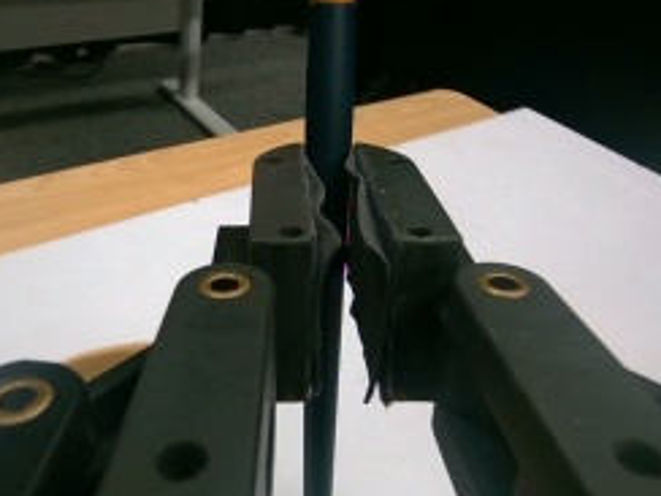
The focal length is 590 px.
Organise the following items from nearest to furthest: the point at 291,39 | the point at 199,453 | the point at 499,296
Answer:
the point at 199,453 → the point at 499,296 → the point at 291,39

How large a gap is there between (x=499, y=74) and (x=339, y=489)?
40.19 inches

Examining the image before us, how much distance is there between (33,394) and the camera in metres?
0.060

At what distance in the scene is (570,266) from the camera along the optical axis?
1.365 feet

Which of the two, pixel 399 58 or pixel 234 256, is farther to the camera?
pixel 399 58

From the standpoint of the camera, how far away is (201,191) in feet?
1.423

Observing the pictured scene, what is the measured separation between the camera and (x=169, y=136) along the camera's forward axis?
1738 mm

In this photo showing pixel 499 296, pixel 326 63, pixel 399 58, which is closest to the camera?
pixel 499 296

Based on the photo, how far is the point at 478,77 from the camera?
3.843 ft

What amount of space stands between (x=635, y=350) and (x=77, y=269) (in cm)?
32.6

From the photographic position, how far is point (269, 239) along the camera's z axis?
8.1 cm

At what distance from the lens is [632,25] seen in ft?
2.940

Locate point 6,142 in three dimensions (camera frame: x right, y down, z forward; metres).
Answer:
(-0.898, -0.292, 1.551)

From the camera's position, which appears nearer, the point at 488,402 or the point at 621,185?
the point at 488,402

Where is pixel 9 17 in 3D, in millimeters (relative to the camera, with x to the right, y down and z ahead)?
(-840, -602, 1446)

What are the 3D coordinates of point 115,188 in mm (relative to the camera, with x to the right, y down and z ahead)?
(-157, -43, 417)

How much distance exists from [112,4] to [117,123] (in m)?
0.347

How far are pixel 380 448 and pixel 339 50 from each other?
0.214 metres

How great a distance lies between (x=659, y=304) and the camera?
0.400m

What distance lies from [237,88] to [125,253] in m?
1.820

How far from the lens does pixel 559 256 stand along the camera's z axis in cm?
42.4

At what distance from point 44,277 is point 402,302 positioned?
0.919 ft

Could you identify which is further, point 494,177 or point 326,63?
point 494,177
